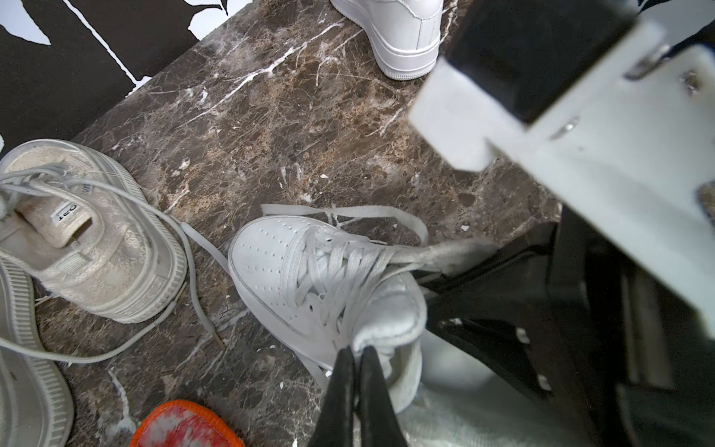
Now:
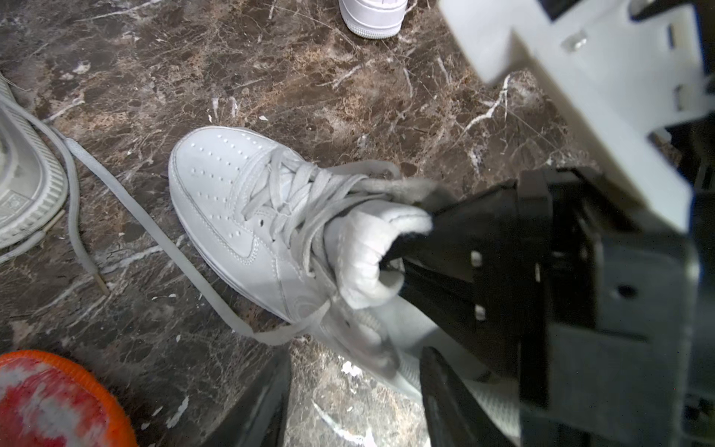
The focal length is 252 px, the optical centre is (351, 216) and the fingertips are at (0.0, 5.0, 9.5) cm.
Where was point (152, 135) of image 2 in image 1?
[239, 208]
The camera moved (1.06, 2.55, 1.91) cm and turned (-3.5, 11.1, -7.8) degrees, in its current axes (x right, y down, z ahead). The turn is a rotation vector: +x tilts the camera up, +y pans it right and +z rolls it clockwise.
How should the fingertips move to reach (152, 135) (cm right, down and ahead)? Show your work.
Same point in image 1: (239, 208)
Lens distortion: small, but non-square pixels can throw off triangulation
Depth ≈ 23.1 cm
Right of the camera ≈ -18.3 cm
Down from the camera ≈ -7.0 cm
From the fingertips = (right, down, depth) - fingertips = (-18.3, -7.0, 23.1) - (0.0, 5.0, 9.5) = (-18.3, -12.0, 13.6) cm
Is that point where the fingertips would close? no
